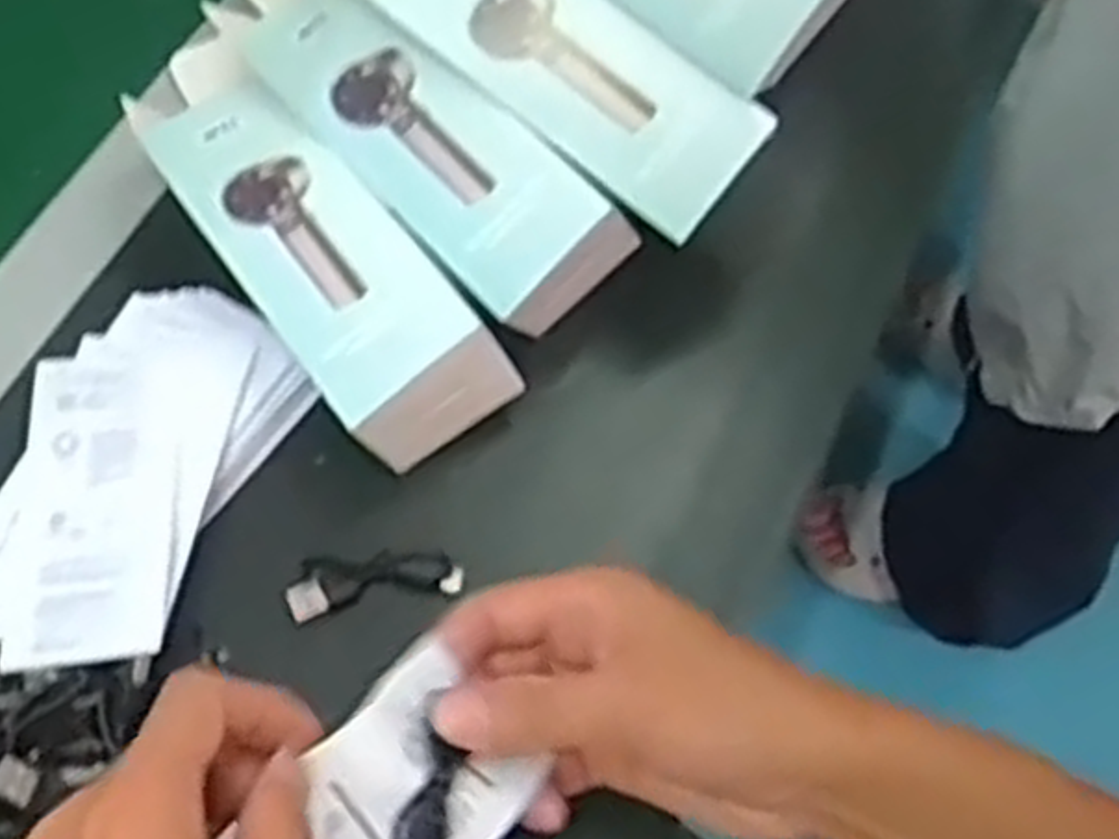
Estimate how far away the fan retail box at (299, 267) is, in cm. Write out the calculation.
Endpoints: (179, 65), (455, 438)
Physical size ≈ 18.1 cm
Size in pixels = sqrt((455 - 179)^2 + (438 - 65)^2) = 464 px
Focal length ≈ 1380 px
Distance = focal length * physical size / size in pixels = 1380 * 18.1 / 464 = 53.8 cm
